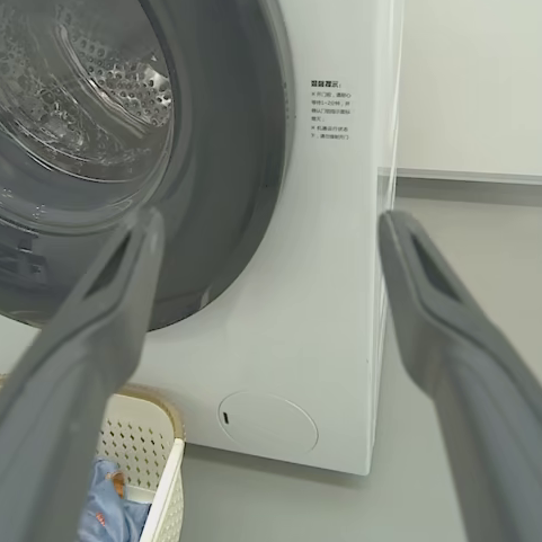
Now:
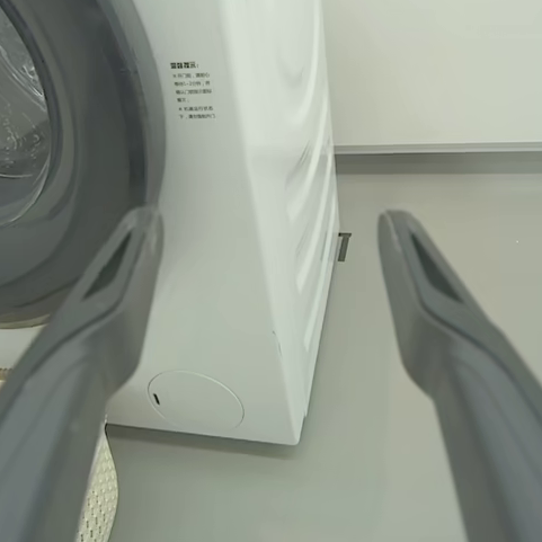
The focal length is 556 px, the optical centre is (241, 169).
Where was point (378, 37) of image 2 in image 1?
[442, 62]
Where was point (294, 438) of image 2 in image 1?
[365, 469]
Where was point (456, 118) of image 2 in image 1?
[514, 149]
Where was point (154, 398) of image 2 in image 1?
[224, 417]
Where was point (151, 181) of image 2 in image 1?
[273, 199]
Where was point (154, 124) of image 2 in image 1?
[286, 141]
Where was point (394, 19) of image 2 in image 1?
[461, 46]
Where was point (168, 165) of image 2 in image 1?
[287, 182]
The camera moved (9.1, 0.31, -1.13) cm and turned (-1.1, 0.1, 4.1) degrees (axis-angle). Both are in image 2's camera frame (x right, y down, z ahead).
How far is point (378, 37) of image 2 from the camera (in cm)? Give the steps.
Same point in image 1: (442, 62)
Lens distortion: small
Corrected for the turn = (442, 62) rotated by (1.1, -0.1, -4.1) degrees = (433, 37)
Parallax in x = 433 - 378 = 55 px
Pixels from centre = 433 - 241 = 192 px
Depth = (focal length * move right - pixels from centre * move ahead) / parallax = (556 * 9.1 - 192 * (-1.13)) / 55 = (5059.6 - (-216.96)) / 55 = 5276.56 / 55 = 95.9 cm
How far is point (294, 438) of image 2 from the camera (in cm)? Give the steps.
Same point in image 1: (365, 469)
Lens distortion: small
Corrected for the turn = (365, 469) rotated by (1.1, -0.1, -4.1) degrees = (383, 446)
Parallax in x = 383 - 294 = 89 px
Pixels from centre = 383 - 241 = 142 px
Depth = (focal length * move right - pixels from centre * move ahead) / parallax = (556 * 9.1 - 142 * (-1.13)) / 89 = (5059.6 - (-160.46)) / 89 = 5220.06 / 89 = 58.7 cm
